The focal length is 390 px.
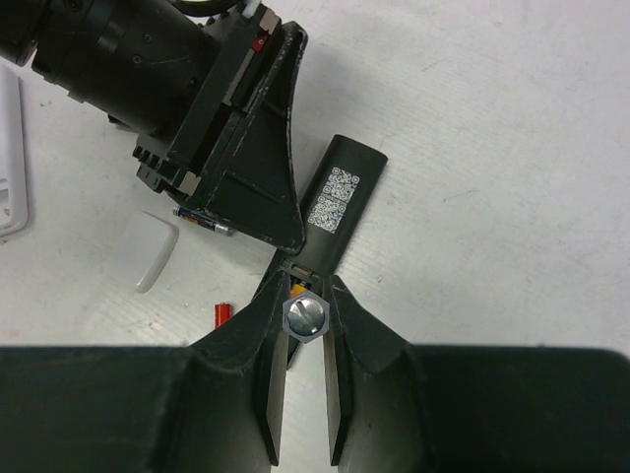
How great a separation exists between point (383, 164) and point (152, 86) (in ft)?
0.474

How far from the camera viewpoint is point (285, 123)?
0.645ft

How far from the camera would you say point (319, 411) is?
234 millimetres

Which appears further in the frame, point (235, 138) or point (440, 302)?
point (440, 302)

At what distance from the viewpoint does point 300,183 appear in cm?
26.6

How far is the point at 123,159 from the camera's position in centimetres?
28.1

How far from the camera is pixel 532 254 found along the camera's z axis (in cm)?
24.4

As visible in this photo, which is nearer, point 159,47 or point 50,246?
point 159,47

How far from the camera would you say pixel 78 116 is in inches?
11.49

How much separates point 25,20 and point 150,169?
7.1 cm

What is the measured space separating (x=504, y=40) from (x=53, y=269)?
1.178 ft

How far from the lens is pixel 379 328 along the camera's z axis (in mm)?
92

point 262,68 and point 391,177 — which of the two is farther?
point 391,177

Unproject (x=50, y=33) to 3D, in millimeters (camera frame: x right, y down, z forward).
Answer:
(-99, -76, 144)

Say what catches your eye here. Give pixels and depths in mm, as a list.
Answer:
- thin metal rod (303, 316): 114 mm

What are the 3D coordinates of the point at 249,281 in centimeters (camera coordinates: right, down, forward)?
(-4.2, 3.0, 25.4)

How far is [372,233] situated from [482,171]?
85 mm

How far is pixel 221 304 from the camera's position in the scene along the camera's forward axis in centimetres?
24.8
